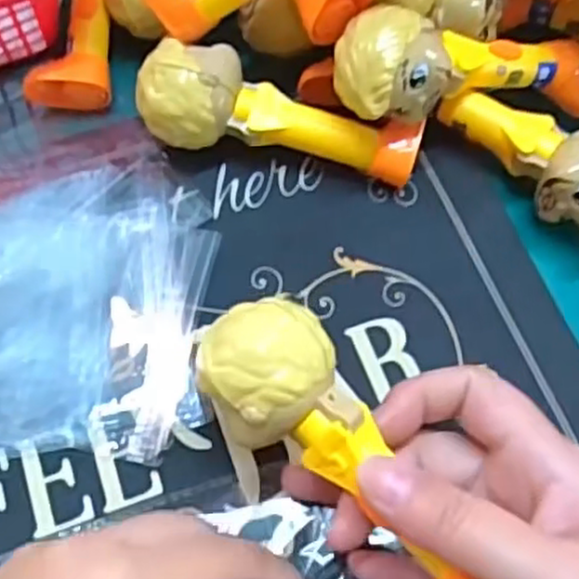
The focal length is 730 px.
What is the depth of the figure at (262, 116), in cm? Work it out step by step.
Endpoints: (135, 84), (422, 136)
Real size ≈ 12.7 cm
Size in the image = √((422 − 135)² + (136 − 84)²) = 292 px
Distance from the camera = focal length × real size / size in the image = 730 × 12.7 / 292 = 31.8 cm
